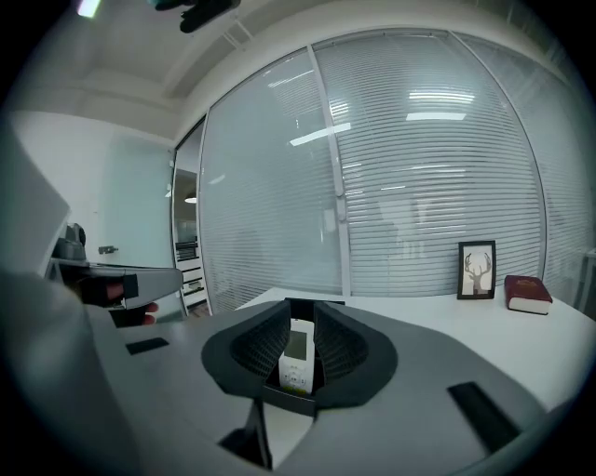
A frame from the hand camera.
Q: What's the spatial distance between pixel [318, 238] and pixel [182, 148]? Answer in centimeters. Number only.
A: 224.3
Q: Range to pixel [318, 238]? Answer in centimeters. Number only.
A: 60.5
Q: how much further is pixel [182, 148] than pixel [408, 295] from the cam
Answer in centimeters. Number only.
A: 99.1
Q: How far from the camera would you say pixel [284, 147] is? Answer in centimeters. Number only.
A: 65.4
